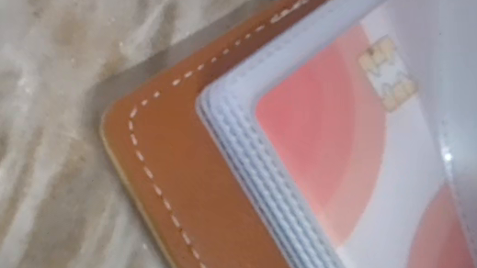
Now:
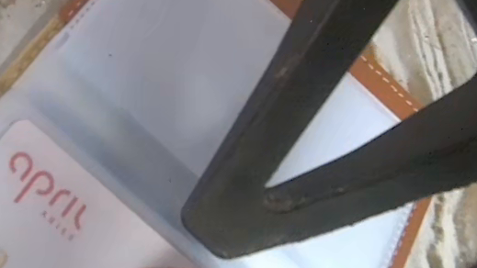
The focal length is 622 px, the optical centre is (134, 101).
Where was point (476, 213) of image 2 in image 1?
out of view
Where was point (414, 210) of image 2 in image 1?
out of view
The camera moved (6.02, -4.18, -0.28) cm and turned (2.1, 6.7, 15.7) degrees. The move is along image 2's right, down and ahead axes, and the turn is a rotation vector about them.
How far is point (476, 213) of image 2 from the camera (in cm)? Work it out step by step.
Match in image 1: out of view, so can't triangulate
Depth by eye ≈ 17.7 cm
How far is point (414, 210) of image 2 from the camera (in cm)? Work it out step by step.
Match in image 1: out of view, so can't triangulate
Depth by eye ≈ 16.3 cm
